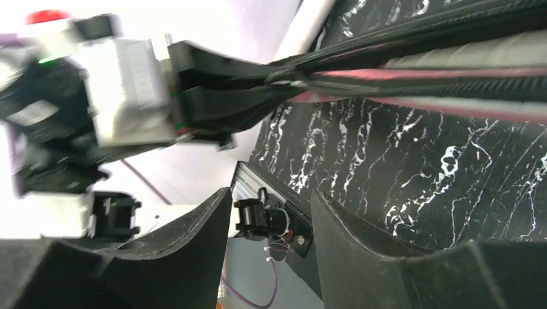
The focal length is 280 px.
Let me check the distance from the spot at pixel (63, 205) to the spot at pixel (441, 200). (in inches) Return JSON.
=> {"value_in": 19.4}
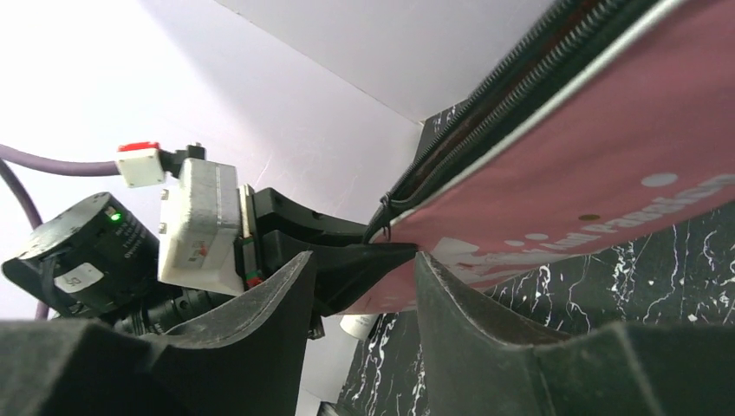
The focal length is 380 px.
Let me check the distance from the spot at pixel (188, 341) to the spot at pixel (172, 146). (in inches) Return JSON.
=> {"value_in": 31.2}
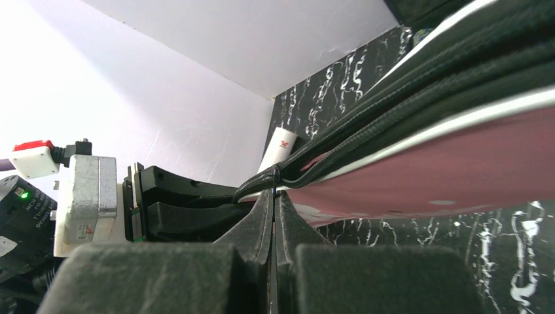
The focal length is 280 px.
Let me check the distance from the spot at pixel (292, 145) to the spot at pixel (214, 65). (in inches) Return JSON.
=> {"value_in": 15.6}
